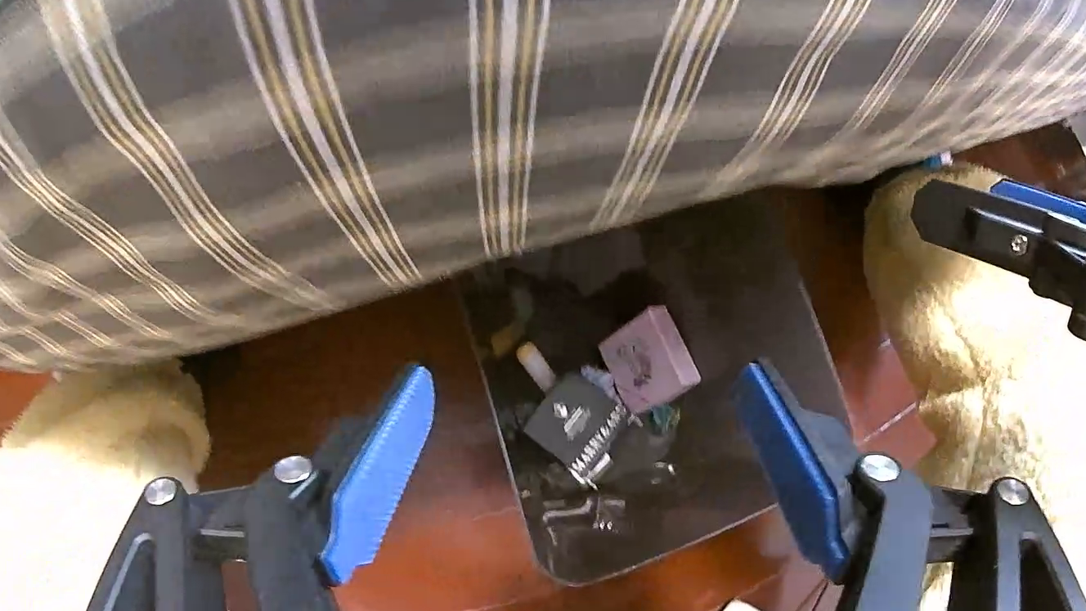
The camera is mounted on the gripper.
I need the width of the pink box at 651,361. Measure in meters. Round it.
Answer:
0.07 m
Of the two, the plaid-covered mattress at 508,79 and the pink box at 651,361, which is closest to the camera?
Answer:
the plaid-covered mattress
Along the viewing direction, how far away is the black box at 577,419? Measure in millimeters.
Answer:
400 mm
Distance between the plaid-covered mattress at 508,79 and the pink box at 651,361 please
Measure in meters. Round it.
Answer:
0.35 m
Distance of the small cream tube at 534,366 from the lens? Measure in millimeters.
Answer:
419 mm
